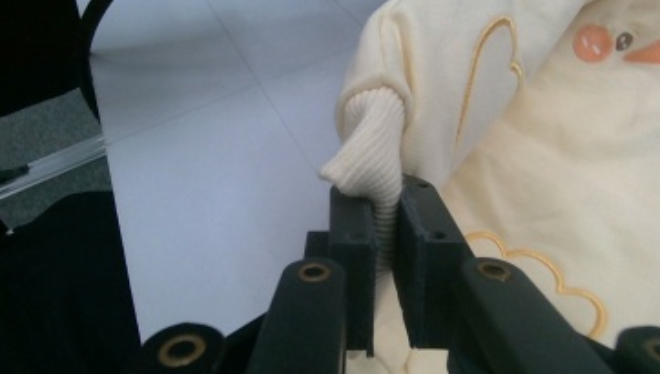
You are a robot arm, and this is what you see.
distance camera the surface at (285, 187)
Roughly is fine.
22 centimetres
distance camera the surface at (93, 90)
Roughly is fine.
32 centimetres
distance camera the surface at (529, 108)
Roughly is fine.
23 centimetres
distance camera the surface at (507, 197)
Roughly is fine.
19 centimetres
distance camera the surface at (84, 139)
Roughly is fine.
122 centimetres
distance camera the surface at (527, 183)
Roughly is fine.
20 centimetres
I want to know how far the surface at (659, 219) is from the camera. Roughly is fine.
17 centimetres
